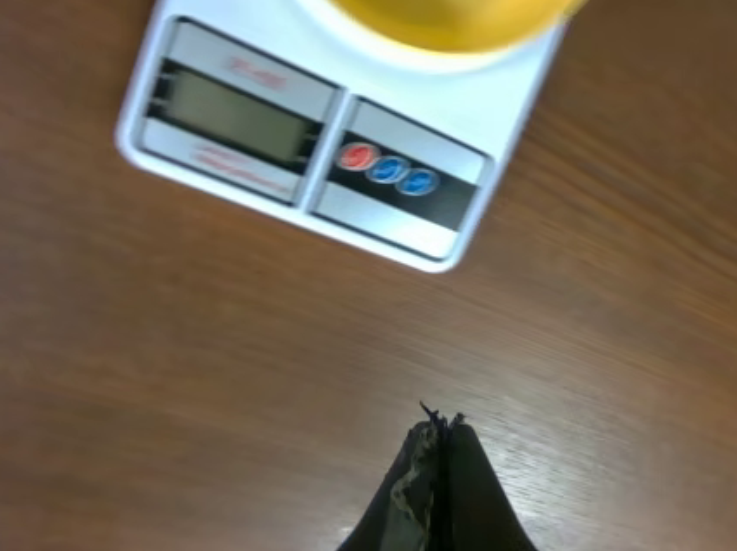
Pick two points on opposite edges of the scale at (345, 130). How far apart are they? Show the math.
Real size ~ 15.6 cm
Edge pixels: (148, 32), (510, 153)
Apparent size = sqrt((510 - 148)**2 + (153 - 32)**2) = 382 px
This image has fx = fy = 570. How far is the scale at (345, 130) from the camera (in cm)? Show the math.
Depth = focal length * real size / apparent size = 570 * 15.6 / 382 = 23.3 cm
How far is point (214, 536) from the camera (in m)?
0.282
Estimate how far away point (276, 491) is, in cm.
28.6
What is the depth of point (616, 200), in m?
0.307
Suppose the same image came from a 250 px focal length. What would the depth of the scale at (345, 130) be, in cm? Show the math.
Depth = focal length * real size / apparent size = 250 * 15.6 / 382 = 10.2 cm
